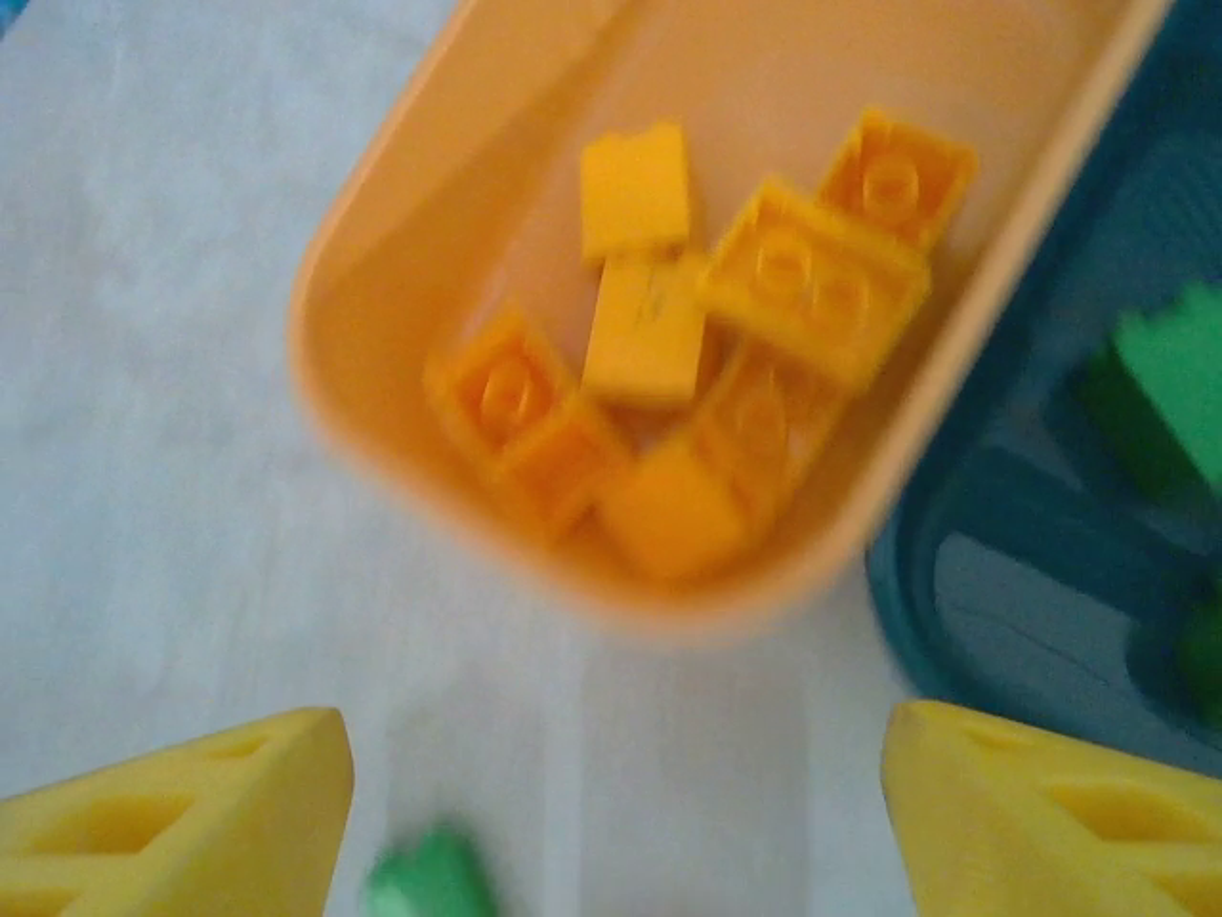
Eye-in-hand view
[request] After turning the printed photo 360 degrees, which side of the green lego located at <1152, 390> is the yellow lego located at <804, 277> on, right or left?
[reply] Left.
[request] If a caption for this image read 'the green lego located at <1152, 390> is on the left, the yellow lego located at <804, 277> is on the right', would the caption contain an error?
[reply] Yes.
